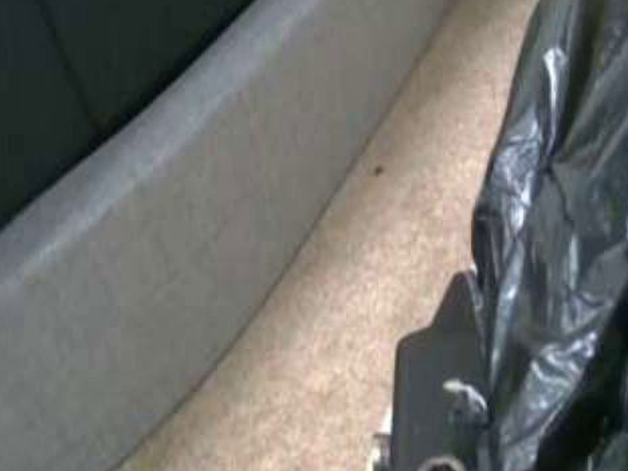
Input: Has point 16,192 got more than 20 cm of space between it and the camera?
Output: yes
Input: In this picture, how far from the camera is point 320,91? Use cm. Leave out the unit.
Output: 65.1
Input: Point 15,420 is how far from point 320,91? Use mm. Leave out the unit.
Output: 338
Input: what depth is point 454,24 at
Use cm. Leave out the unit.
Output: 87.2
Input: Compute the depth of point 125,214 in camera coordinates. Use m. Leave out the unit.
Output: 0.499
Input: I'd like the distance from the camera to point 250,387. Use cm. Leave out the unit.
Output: 59.1
